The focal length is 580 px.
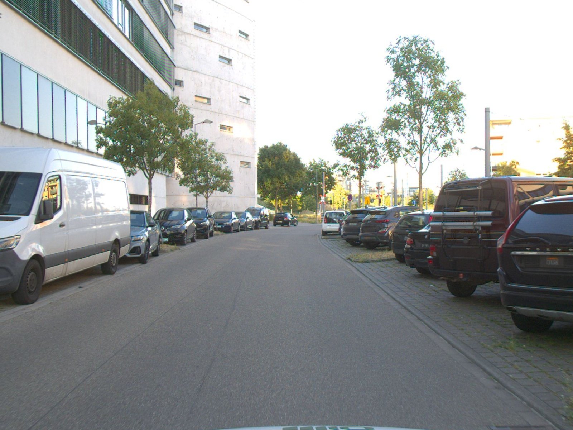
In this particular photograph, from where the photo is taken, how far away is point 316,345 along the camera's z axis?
671 centimetres

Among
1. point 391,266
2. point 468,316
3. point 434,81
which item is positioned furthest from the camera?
point 434,81

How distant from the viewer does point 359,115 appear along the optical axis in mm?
34207

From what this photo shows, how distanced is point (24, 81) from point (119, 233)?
9.87 meters

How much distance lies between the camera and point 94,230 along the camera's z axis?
12061mm

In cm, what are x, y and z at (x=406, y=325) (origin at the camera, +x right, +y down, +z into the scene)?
(165, 144, 792)

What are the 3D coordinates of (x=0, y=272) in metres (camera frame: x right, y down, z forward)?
(-4.19, 0.80, 8.55)

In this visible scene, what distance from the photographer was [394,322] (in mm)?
8177

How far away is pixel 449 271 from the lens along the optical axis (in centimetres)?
958

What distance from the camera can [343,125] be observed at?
33841mm

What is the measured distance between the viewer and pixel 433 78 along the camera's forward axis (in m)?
19.8

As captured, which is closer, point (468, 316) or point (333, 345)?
point (333, 345)

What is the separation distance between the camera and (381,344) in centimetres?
671

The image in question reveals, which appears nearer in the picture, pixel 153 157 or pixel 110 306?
pixel 110 306

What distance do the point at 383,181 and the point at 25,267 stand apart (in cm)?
5735

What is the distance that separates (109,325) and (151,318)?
0.66m

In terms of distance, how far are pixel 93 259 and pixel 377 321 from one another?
6.59 metres

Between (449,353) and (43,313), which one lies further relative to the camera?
(43,313)

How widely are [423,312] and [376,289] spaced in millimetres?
2642

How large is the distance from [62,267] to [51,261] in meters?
0.49

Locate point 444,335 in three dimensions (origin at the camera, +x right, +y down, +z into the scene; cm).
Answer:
(200, 145, 727)

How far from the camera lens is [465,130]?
20.1 m

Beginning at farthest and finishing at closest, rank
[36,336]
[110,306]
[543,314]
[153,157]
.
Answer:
[153,157], [110,306], [36,336], [543,314]
